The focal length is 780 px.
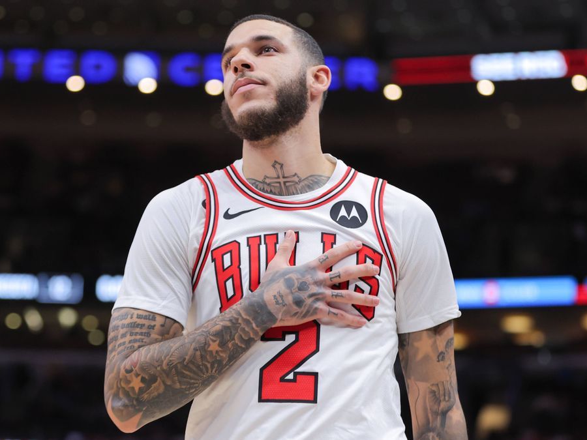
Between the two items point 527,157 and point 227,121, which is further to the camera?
point 527,157

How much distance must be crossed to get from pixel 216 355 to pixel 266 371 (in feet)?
0.51

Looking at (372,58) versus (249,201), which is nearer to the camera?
(249,201)

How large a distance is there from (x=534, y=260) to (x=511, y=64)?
12.9 ft

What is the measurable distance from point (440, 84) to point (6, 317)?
32.1ft

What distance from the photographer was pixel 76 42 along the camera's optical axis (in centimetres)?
1477

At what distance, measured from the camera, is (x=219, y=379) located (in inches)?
87.9

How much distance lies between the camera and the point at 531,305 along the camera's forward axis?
49.0ft

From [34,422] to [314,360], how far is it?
1287 centimetres

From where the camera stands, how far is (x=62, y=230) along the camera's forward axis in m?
16.2

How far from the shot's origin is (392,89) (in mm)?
15360

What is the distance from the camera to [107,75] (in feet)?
48.4

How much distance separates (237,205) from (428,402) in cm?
85

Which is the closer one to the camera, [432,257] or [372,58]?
[432,257]

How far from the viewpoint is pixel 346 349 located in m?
2.21

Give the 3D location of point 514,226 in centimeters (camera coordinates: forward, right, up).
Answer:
(1632, 459, -14)

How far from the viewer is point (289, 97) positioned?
255 cm

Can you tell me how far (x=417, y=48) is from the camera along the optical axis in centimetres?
1499

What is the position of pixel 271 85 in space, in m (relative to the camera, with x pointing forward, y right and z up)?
(2.52, -0.07, 0.43)

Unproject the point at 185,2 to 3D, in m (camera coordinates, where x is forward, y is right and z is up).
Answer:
(14.65, -2.02, 4.06)

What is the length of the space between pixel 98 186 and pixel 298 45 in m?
14.6
